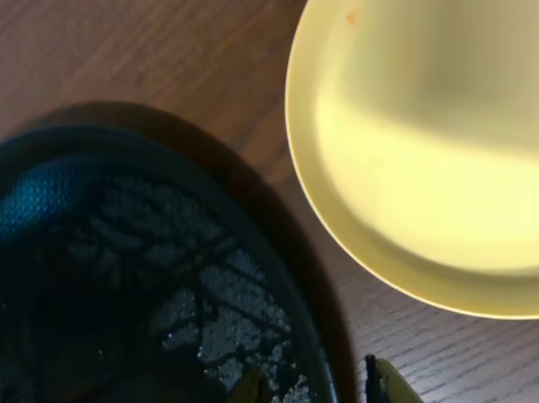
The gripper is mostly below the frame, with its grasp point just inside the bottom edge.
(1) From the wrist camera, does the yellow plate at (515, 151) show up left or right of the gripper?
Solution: Right
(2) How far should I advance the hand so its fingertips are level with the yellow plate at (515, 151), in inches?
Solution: 4.8 in
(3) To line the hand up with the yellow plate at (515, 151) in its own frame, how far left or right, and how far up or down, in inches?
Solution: Right by 3.7 in, then up by 1.0 in
